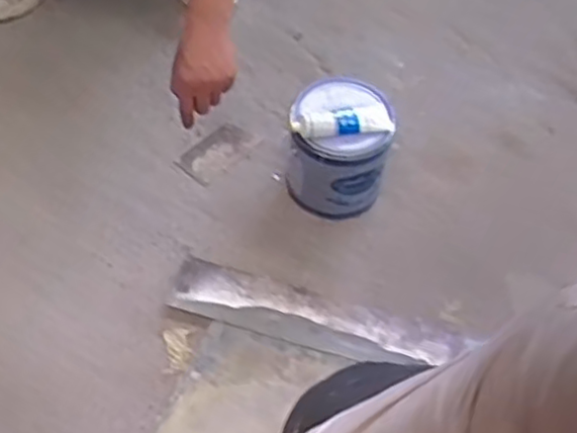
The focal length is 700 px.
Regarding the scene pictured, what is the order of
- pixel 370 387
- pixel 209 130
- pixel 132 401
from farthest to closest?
pixel 209 130 > pixel 132 401 > pixel 370 387

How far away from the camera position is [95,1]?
1.398 metres

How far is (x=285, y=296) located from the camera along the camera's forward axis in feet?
3.458

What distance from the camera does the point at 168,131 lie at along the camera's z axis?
1.223 m

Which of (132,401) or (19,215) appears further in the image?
(19,215)

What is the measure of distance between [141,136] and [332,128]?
375 millimetres

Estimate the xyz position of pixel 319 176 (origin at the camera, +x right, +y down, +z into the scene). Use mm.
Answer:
(48, -61, 1066)

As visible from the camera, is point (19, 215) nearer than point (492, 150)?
Yes

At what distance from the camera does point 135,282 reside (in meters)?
1.063

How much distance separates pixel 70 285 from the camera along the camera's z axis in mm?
1050

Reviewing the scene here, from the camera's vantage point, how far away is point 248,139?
124.6 cm

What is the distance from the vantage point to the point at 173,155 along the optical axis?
3.947 feet

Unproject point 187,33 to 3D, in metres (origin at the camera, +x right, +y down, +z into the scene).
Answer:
(-0.139, -0.250, 0.963)

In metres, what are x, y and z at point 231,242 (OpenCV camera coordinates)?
(-0.090, 0.041, 1.111)

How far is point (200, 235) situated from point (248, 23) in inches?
19.78

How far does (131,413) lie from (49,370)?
13.6 centimetres

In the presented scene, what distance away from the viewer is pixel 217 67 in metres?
0.954

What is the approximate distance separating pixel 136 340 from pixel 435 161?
60.1 centimetres

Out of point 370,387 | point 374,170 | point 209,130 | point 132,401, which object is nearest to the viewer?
point 370,387

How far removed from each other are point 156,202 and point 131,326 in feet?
0.729

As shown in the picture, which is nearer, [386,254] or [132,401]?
[132,401]

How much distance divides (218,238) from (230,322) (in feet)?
0.496

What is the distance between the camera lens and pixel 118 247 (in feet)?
3.593
